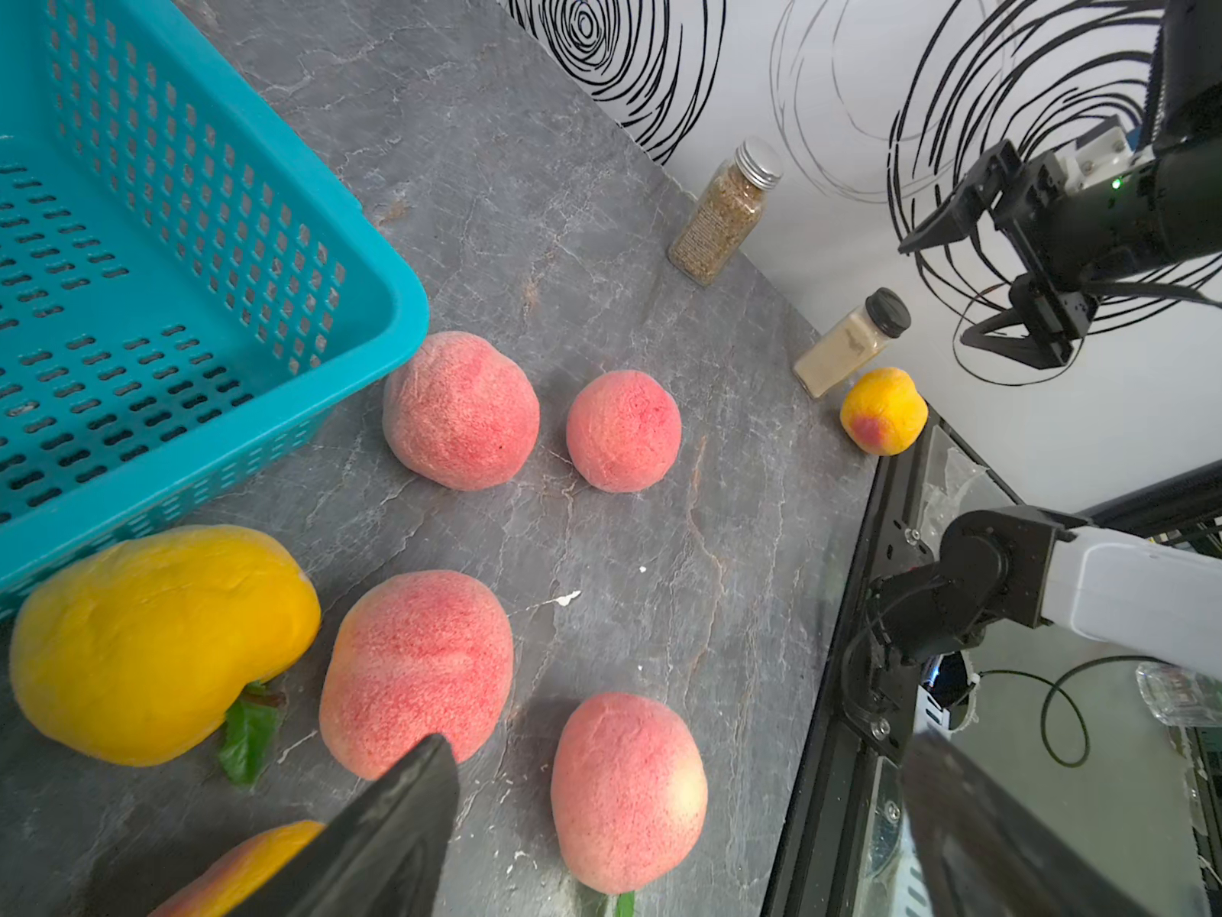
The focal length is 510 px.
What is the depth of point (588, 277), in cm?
42.4
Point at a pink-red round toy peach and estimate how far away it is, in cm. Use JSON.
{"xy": [461, 406], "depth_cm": 24.9}
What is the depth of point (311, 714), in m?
0.224
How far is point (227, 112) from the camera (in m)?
0.206
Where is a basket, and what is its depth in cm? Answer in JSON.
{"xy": [181, 294], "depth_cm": 26.1}
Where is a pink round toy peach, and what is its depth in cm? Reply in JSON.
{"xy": [624, 425], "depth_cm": 29.8}
